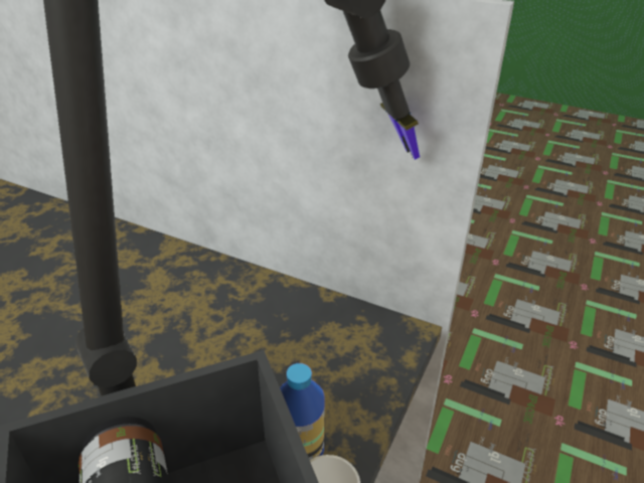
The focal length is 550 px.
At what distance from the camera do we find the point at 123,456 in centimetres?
57.7

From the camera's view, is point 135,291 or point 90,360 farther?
point 135,291

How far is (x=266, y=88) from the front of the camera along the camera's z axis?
0.858 metres

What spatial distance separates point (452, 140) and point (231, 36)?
0.371 m

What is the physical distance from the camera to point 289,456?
0.601m

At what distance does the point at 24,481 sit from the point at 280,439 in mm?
282

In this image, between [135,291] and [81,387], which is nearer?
[81,387]

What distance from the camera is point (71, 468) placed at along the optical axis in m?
0.654

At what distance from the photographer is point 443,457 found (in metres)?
1.446

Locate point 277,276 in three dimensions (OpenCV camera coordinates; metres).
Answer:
(-0.087, 0.068, 1.064)

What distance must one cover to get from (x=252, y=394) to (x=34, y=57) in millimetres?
818

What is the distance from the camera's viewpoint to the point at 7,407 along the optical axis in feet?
2.676

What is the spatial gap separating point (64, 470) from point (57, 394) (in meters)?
0.210

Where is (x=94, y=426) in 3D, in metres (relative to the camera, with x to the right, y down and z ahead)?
(-0.262, 0.212, 0.629)

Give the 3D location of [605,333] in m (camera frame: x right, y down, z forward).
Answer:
(0.939, 0.305, 1.813)

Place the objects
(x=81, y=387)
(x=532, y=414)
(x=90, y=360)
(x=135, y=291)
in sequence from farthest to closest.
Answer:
(x=532, y=414), (x=135, y=291), (x=81, y=387), (x=90, y=360)

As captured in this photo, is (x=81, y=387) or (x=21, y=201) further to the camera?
(x=21, y=201)

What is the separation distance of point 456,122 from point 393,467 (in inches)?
33.29

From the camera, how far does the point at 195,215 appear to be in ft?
3.610

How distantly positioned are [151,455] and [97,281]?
19.9 cm

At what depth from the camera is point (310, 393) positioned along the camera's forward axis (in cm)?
67.4

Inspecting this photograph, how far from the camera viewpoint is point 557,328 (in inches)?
72.11

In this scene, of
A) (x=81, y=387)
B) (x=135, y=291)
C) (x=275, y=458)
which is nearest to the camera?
(x=275, y=458)
